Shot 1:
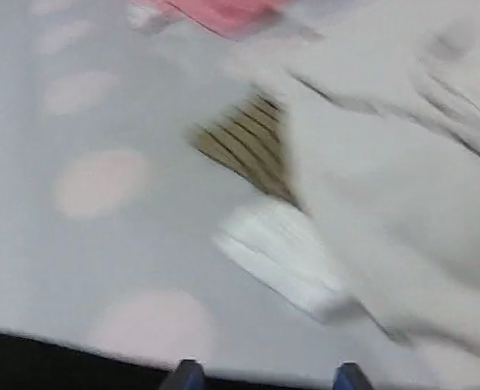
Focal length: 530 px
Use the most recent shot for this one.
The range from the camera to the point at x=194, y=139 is 42 cm.
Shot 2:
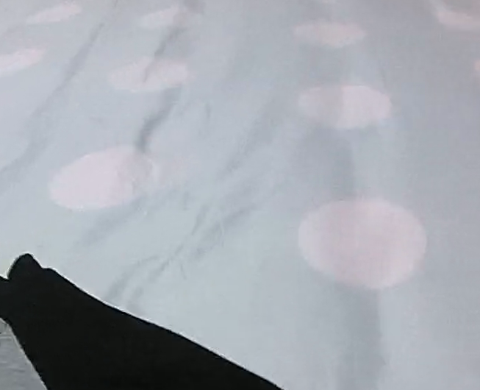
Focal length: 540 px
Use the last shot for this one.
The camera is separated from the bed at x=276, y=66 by 50 cm.
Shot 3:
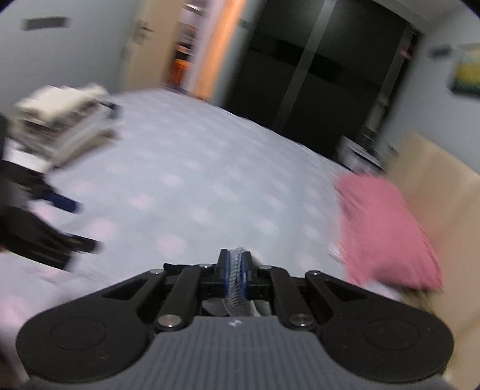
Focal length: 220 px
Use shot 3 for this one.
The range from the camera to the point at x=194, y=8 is 327 cm.
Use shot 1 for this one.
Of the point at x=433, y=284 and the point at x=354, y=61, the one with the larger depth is the point at x=354, y=61.
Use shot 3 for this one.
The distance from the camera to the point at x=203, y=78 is 400 cm.
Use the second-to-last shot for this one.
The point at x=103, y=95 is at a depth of 47 cm.
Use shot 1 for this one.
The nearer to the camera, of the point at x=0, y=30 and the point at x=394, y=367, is the point at x=394, y=367.
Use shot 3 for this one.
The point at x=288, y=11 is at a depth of 192 cm.
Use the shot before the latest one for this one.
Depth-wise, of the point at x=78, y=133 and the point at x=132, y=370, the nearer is the point at x=132, y=370.
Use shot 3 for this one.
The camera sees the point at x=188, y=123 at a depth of 123 cm.
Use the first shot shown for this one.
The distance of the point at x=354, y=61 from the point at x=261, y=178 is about 10 cm.
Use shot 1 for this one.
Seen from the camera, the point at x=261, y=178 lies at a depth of 37 cm.
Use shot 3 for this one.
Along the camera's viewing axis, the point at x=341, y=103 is 231 cm out.
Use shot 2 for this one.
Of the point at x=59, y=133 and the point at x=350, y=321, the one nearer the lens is the point at x=350, y=321.
